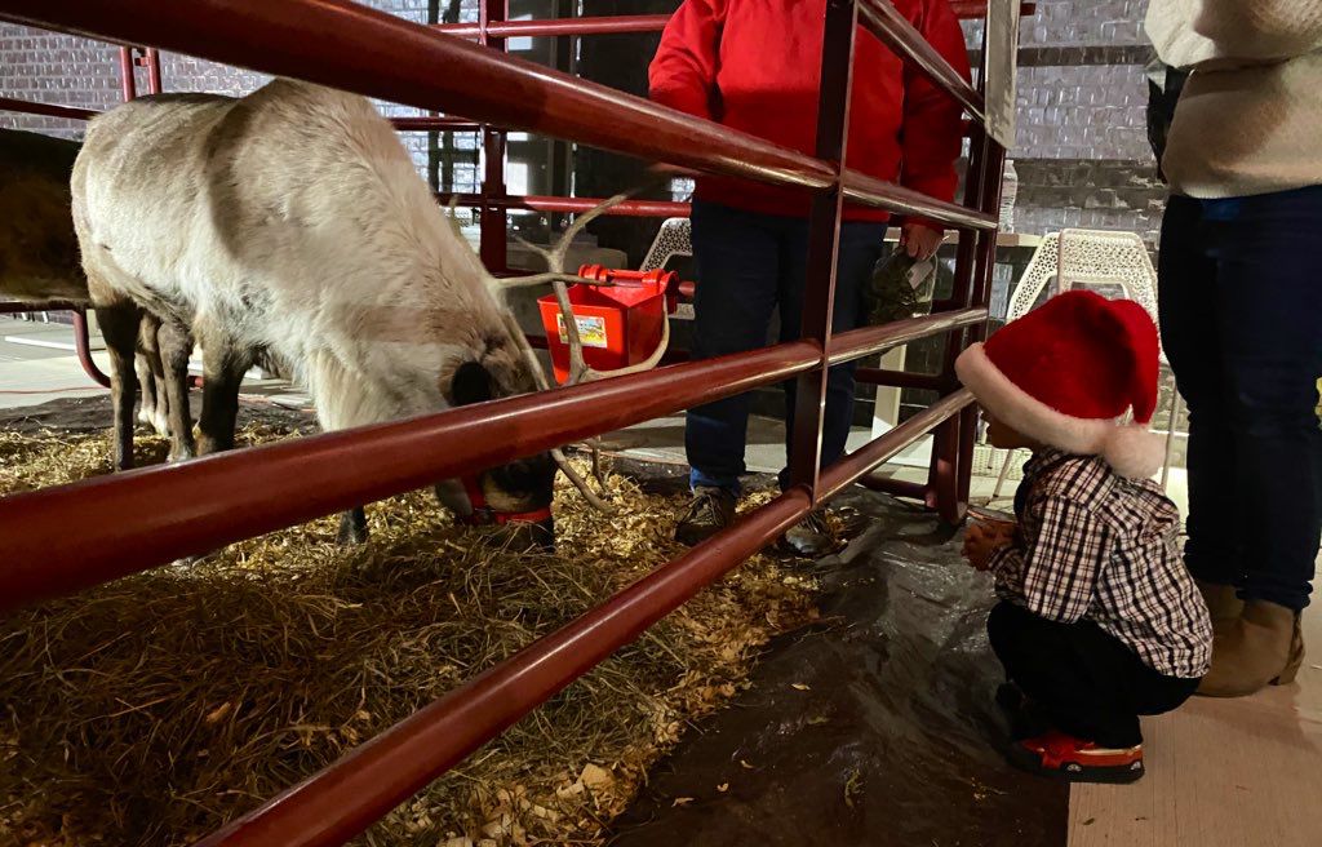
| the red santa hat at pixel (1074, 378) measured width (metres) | 0.237 |
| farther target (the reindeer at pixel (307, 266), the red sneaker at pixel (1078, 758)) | reindeer |
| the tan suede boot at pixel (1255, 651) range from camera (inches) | 58.7 |
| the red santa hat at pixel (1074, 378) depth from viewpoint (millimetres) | 1230 |
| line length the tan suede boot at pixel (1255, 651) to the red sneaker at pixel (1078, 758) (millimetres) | 424 |
